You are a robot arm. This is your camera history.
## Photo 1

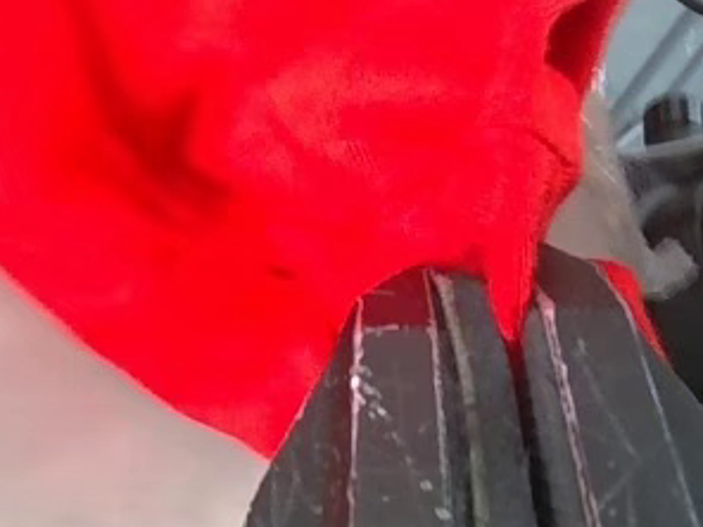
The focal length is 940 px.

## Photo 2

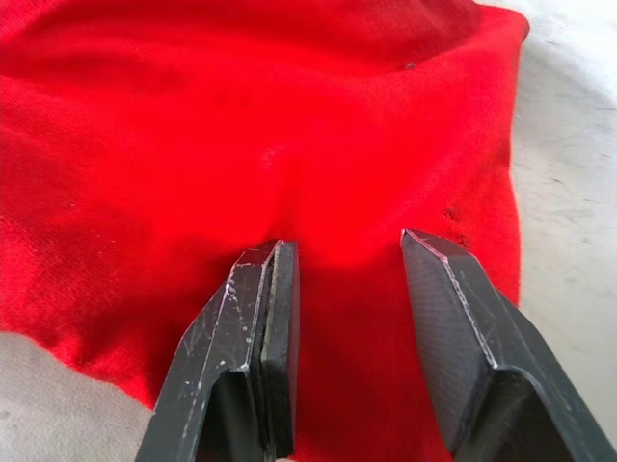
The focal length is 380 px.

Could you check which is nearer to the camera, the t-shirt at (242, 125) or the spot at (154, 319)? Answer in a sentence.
Looking at the t-shirt at (242, 125) and the spot at (154, 319), the camera sits closer to the spot at (154, 319).
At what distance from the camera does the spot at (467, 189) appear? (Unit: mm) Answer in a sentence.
Looking through the camera, the spot at (467, 189) is about 112 mm away.
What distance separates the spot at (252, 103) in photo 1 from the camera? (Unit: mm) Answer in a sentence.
The photo places the spot at (252, 103) in photo 1 at a depth of 115 mm.
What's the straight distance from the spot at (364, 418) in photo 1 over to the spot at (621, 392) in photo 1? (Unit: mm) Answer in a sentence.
distance from the spot at (364, 418) in photo 1 to the spot at (621, 392) in photo 1 is roughly 18 mm
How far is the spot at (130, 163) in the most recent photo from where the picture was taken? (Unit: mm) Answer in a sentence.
The photo places the spot at (130, 163) in the most recent photo at a depth of 92 mm.
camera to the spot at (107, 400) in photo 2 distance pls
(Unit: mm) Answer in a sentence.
The range from the camera to the spot at (107, 400) in photo 2 is 78 mm.
